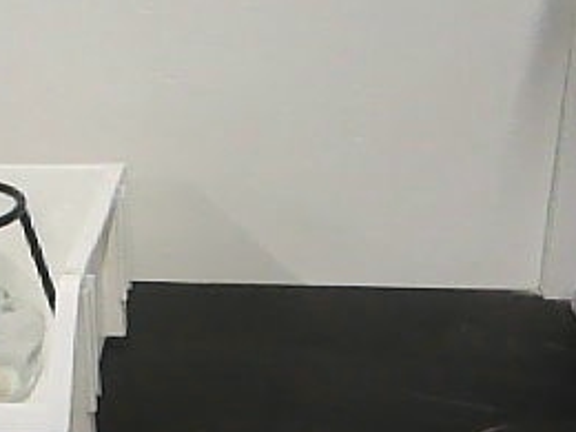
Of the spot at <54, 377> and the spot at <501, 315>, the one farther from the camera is the spot at <501, 315>.
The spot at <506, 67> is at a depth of 74.8 cm.
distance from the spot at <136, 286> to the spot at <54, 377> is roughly 27.6 cm
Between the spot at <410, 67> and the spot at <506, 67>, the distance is 6.3 cm.
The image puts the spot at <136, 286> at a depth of 79.6 cm.
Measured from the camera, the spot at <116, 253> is 71.1 cm away.
